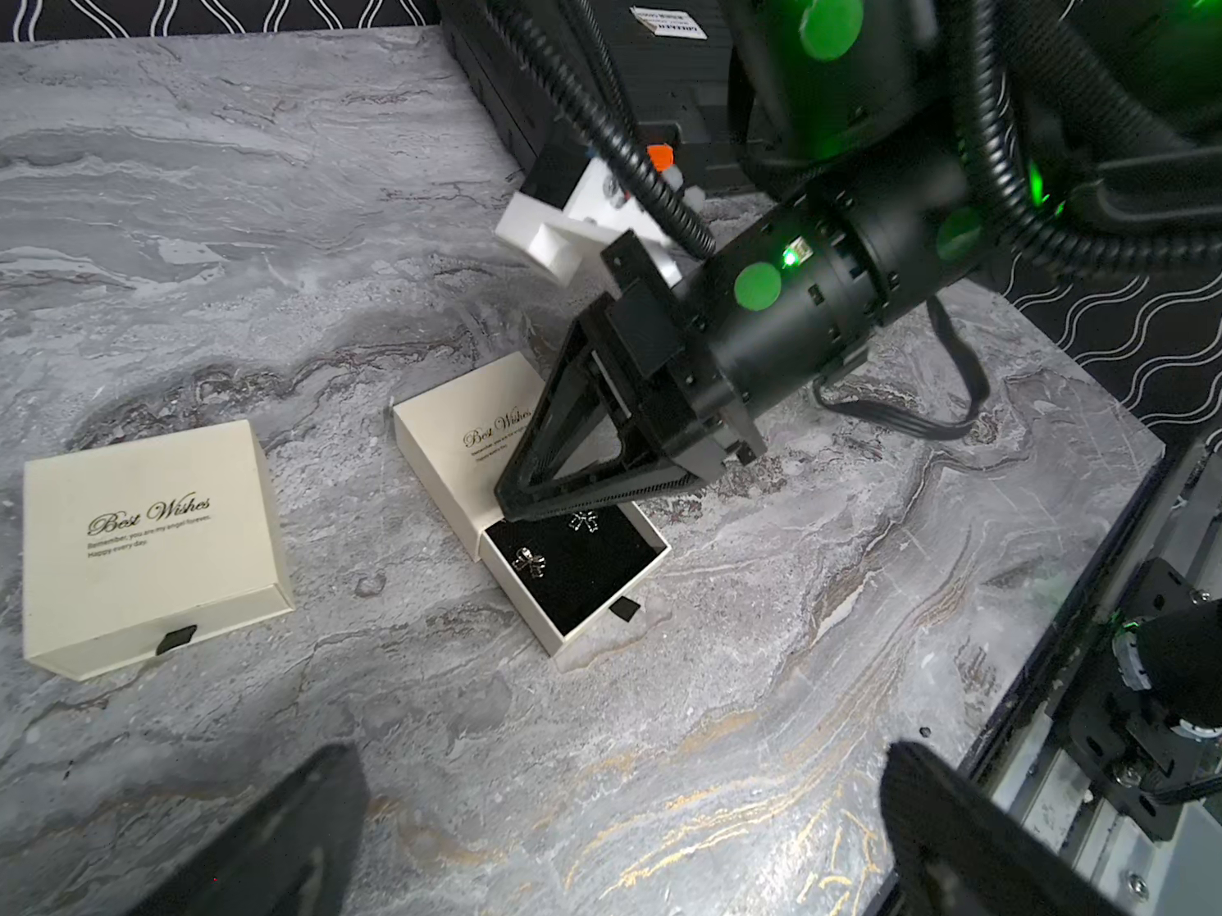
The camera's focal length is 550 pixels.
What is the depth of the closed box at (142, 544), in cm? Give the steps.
Physical size ≈ 8.3 cm
Opposite edges: (122, 443), (162, 646)
Size in pixels = √((162 − 122)² + (646 − 443)²) = 207 px
Depth = focal length × physical size ÷ size in pixels = 550 × 8.3 ÷ 207 = 22.1 cm
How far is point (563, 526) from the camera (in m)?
0.282
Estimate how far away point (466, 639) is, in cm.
26.8
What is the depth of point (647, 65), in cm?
44.6
